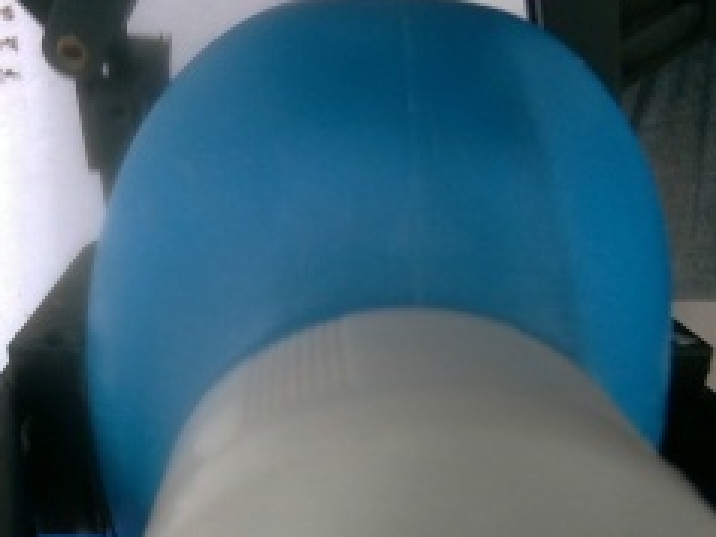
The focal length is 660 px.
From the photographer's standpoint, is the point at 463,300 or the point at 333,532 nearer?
the point at 333,532

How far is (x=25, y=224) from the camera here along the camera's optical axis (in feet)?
0.87

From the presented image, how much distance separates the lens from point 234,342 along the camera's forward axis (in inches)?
3.10

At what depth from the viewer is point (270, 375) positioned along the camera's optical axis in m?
0.07

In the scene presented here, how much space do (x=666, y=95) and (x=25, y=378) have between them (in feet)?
1.45

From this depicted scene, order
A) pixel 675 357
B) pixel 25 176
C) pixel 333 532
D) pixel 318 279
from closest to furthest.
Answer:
pixel 333 532 < pixel 318 279 < pixel 675 357 < pixel 25 176

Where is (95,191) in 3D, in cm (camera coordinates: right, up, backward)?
(-11.1, 3.2, -26.3)

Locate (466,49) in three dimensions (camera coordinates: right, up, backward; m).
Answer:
(0.014, 0.029, -0.090)

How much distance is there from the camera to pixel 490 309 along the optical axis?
0.08 metres

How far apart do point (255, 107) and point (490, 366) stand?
1.72 inches

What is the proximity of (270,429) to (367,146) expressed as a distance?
0.04 m

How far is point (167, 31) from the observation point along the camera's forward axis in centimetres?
24.3

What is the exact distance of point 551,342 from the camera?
0.08m

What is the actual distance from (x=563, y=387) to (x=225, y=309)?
1.53 inches

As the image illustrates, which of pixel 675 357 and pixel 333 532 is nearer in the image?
pixel 333 532

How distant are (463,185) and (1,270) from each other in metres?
0.26

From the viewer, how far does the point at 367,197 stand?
80 mm

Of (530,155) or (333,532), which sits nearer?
(333,532)

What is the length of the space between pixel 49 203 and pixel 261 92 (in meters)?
0.21

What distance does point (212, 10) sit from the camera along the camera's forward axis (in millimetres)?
242

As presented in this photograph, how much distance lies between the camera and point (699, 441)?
95 millimetres

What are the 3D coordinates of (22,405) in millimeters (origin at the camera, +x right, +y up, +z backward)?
(-48, -20, -88)

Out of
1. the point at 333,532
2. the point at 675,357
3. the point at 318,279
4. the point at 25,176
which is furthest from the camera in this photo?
the point at 25,176
